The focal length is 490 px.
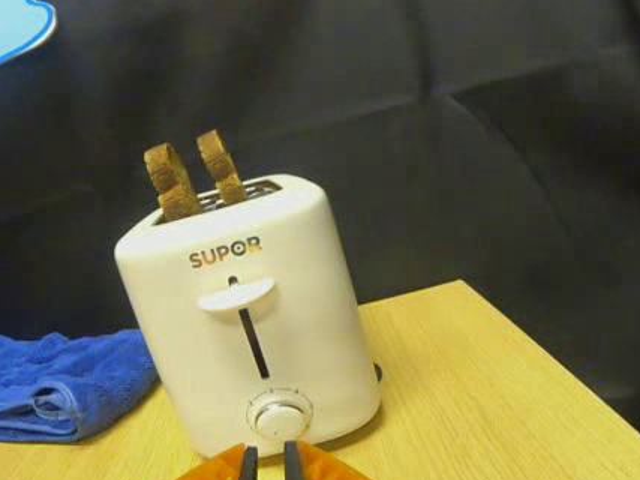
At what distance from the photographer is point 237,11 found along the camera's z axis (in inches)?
16.81

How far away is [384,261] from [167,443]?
30.5cm

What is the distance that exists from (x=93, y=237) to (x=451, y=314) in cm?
36.1

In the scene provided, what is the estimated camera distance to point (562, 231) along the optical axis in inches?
17.46

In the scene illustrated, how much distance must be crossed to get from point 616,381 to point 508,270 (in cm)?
19.3

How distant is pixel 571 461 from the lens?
0.191 meters

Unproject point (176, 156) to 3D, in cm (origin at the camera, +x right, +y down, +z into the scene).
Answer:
(-10.1, -6.7, 32.3)

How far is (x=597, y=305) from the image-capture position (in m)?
0.435

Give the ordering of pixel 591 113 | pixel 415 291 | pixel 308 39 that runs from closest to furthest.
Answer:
1. pixel 591 113
2. pixel 308 39
3. pixel 415 291

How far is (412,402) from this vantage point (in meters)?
0.290

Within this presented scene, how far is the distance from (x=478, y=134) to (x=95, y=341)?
45.6 centimetres

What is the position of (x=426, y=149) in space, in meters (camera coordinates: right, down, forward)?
(0.112, -0.106, 0.482)

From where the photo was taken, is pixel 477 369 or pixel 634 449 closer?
pixel 634 449

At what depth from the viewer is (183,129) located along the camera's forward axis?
44.4 cm

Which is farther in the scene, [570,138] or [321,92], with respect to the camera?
[321,92]

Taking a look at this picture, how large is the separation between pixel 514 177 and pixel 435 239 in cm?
11.3

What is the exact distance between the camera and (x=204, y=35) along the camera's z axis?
426 mm

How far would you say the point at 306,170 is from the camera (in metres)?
0.472

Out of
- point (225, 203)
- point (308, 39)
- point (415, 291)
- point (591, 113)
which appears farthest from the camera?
point (415, 291)

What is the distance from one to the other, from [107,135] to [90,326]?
0.234 m

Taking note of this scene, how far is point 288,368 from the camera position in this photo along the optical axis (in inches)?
9.49

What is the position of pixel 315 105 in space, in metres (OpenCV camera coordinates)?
(-0.002, -0.152, 0.461)

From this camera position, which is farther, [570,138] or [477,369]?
[570,138]
